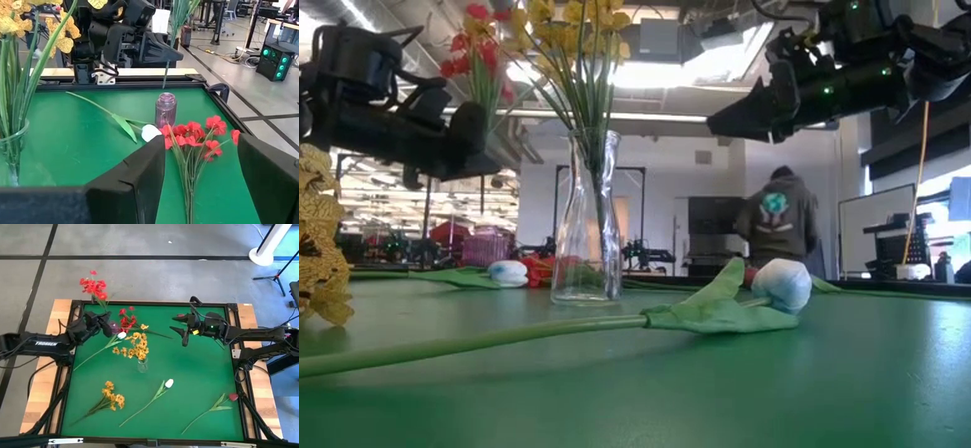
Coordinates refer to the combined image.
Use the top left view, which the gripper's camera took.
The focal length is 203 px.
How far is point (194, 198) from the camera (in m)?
0.318
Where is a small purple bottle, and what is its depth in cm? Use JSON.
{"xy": [166, 110], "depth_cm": 42.2}
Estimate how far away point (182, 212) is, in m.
0.298
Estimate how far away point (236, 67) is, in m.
3.656
